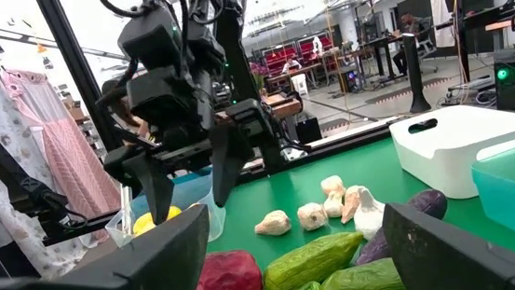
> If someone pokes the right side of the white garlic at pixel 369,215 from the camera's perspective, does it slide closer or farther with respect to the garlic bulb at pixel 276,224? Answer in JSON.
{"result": "closer"}
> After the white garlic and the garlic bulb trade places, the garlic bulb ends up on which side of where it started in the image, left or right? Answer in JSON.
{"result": "right"}
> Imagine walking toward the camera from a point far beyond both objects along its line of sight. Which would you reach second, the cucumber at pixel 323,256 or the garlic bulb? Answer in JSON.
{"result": "the cucumber"}
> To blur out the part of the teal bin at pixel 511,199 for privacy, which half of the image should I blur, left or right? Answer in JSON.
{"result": "right"}
